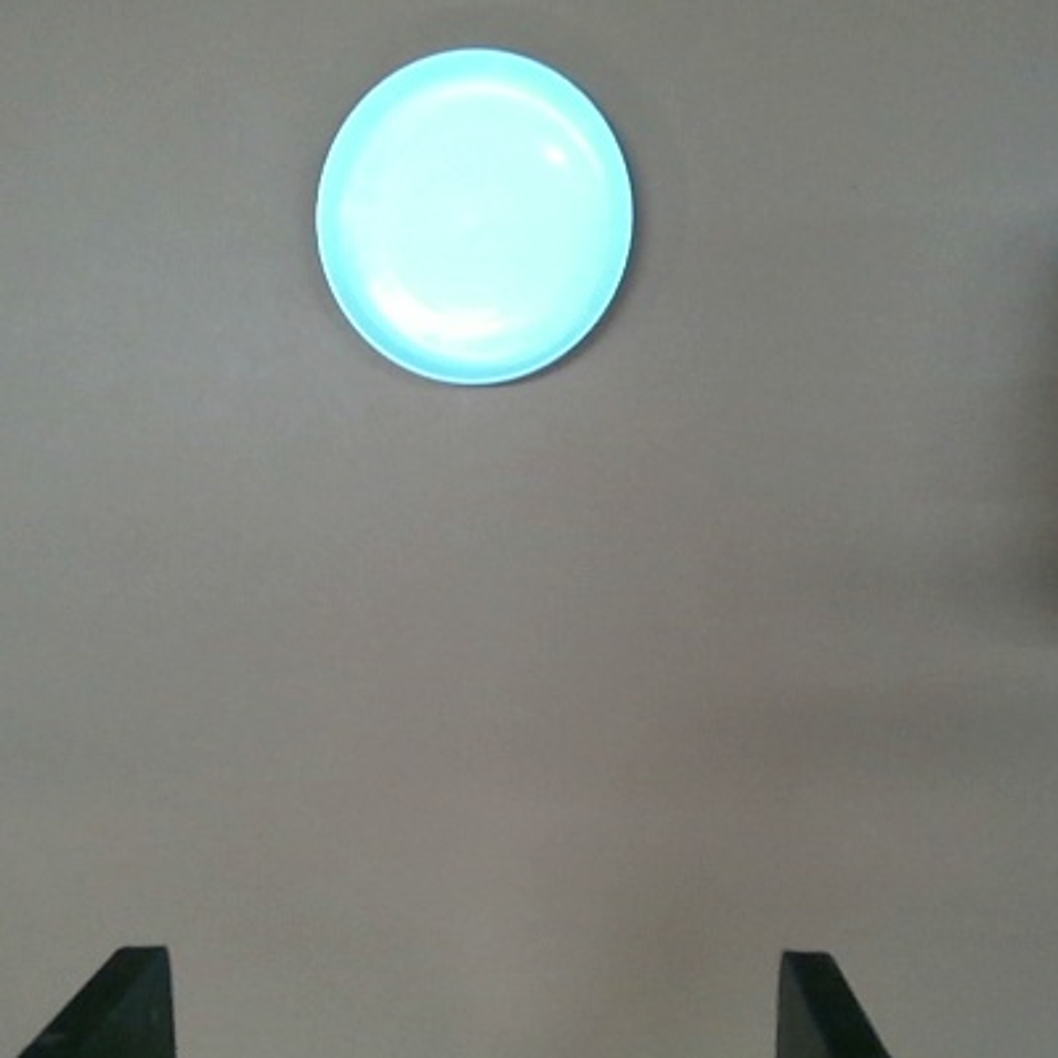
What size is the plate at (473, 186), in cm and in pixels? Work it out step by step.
True size ≈ 18.6 cm
Edge pixels: (474, 49), (474, 383)
Apparent size = 383 - 49 = 334 px
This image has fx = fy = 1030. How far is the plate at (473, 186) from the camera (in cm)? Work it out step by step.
Distance = focal length × true size / apparent size = 1030 × 18.6 / 334 = 57.4 cm
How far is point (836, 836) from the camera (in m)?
0.664
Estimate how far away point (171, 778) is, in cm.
69.4
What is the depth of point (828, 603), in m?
0.636
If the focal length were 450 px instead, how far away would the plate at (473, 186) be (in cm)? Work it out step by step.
Distance = focal length × true size / apparent size = 450 × 18.6 / 334 = 25.1 cm
